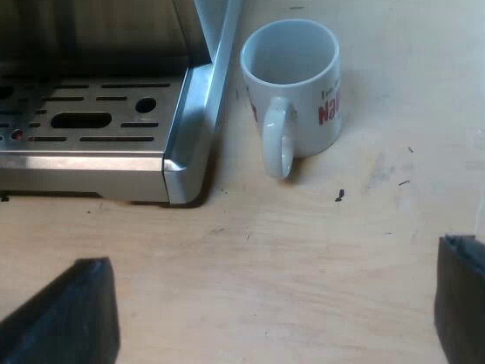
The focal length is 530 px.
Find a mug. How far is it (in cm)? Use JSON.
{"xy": [292, 98], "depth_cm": 42.4}
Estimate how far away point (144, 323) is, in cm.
41.5
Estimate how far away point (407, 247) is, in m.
0.425
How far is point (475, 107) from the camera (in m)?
0.498
